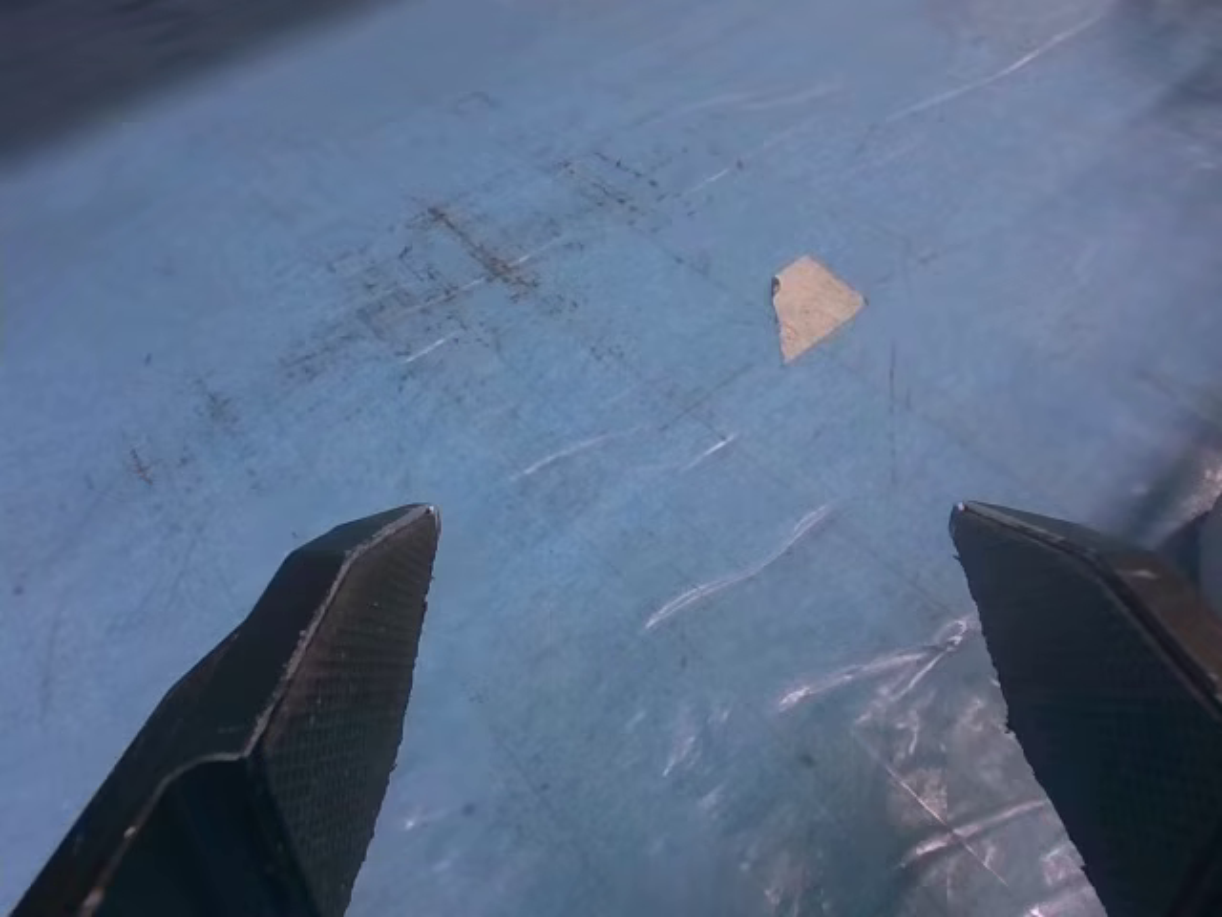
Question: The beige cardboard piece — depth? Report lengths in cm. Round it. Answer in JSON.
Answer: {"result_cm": 19}

